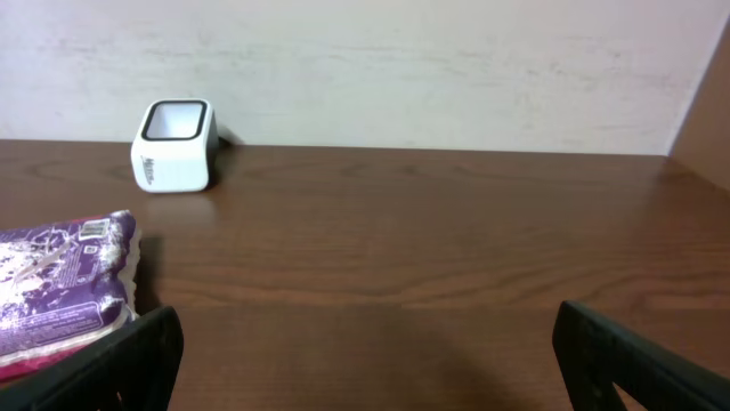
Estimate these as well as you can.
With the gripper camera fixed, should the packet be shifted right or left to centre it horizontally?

right

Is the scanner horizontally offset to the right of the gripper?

no

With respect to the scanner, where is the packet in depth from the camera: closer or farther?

closer

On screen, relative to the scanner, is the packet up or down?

down

